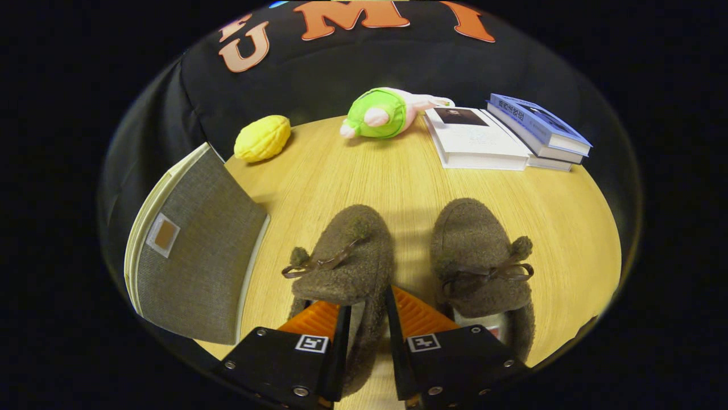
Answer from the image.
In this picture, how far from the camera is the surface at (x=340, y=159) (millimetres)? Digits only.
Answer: 346
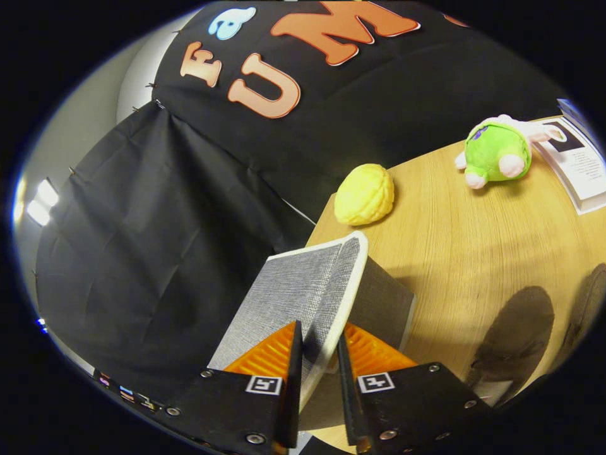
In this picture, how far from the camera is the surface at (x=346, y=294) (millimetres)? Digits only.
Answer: 132
